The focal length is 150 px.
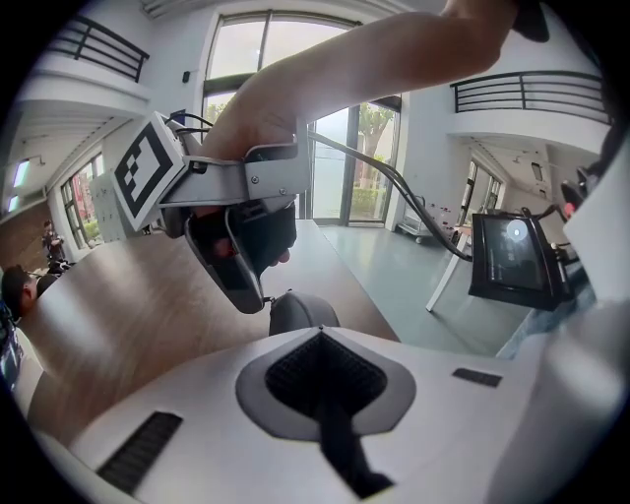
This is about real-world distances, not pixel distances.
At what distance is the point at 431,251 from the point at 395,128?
2.404 metres

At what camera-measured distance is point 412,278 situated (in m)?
1.552

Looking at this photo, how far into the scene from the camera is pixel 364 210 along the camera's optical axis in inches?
115.81

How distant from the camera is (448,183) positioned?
256.5 cm

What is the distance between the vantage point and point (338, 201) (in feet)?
9.018

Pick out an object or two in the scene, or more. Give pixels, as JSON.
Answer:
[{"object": "glasses case", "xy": [300, 314]}]

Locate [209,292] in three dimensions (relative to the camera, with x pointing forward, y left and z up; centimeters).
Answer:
(21.3, 18.4, -6.5)

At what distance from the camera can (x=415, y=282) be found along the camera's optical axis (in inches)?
58.47

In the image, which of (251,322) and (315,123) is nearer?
(251,322)

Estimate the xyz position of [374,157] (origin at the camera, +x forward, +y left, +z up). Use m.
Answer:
(2.433, -1.054, 1.827)

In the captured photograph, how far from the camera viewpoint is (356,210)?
291.2cm

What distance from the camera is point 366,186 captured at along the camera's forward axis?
2692mm

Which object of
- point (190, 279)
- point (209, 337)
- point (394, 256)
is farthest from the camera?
point (394, 256)

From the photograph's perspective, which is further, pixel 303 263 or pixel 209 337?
pixel 303 263

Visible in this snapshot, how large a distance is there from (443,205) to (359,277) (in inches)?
121.82

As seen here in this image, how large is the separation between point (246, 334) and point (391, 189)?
3.318 m

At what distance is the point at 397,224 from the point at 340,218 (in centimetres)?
119.2

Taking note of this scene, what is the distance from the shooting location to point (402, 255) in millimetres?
2005
